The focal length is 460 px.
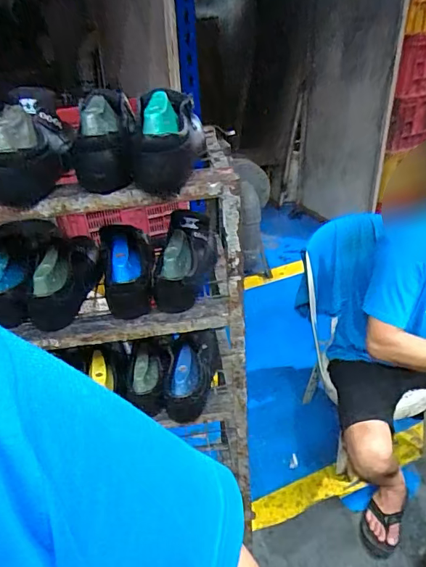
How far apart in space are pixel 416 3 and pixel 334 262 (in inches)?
52.81

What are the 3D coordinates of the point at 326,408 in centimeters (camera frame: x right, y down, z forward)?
(44.0, 48.9, 177.3)

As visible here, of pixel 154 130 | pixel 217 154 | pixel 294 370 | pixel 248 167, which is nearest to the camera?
pixel 154 130

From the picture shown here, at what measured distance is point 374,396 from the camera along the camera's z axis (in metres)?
1.42

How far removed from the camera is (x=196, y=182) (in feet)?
2.12

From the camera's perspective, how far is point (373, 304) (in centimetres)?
121.0

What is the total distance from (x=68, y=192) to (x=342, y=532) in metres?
1.29

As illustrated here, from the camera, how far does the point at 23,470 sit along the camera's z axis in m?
0.16

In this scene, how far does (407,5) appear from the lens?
2.04 m

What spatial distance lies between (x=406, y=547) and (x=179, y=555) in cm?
136.2

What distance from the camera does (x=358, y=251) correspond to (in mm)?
1518

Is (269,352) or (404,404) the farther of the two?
(269,352)

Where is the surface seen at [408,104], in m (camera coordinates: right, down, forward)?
(0.979, -0.894, 2.369)

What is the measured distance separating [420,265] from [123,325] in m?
0.80

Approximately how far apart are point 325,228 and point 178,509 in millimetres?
1330

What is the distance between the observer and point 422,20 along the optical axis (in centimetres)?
213.1

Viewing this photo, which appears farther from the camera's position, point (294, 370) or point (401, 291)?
point (294, 370)

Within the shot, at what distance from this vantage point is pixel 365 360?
1.40m

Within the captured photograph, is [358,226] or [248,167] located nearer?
[358,226]

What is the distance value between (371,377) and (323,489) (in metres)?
0.42

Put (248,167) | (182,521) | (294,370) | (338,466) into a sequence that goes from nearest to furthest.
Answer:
(182,521) → (338,466) → (294,370) → (248,167)

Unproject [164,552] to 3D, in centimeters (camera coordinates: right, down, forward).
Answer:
(-2.7, 14.7, 24.3)

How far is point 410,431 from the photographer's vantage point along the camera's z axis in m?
1.66
